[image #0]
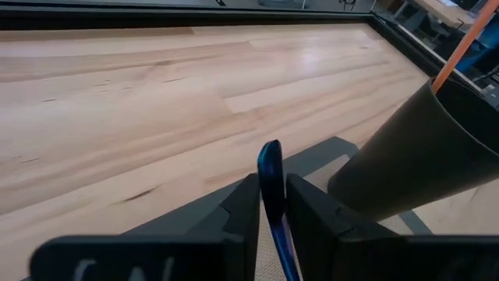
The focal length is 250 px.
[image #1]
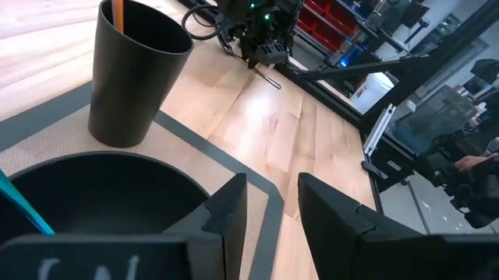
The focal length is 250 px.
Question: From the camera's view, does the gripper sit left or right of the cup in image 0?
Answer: left

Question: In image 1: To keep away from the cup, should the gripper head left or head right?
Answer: right

